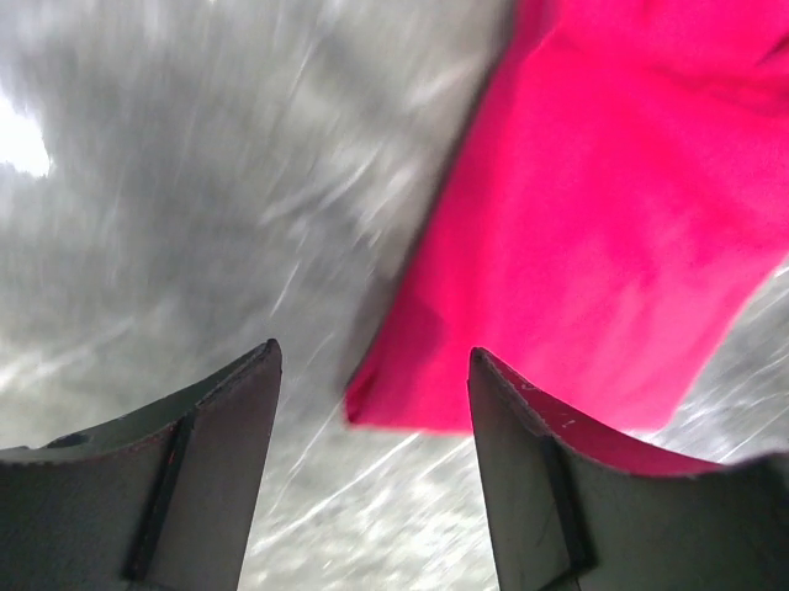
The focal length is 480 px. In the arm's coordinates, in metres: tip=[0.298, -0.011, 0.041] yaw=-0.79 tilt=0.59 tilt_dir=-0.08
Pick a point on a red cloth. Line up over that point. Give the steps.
Red cloth: pixel (609, 222)
Spot straight below the gripper: (337, 308)
Gap right in the image ≈ 0.109 m
Gap up in the image ≈ 0.022 m
Image right, in the arm's axes = (cos(yaw), sin(yaw)) = (cos(-0.79), sin(-0.79)) = (0.704, -0.710)
Image up, in the arm's axes = (-sin(yaw), cos(yaw)) = (0.710, 0.704)
Move = gap right * image right + gap up * image up = 0.109 * (0.704, -0.710) + 0.022 * (0.710, 0.704) = (0.092, -0.062) m
Goal = tip + move = (0.298, -0.011) + (0.092, -0.062) = (0.390, -0.073) m
Distance to move = sqrt(0.092^2 + (-0.062)^2) = 0.111 m
Lined up before the move (within 0.02 m)? 0.111 >= 0.02, so no
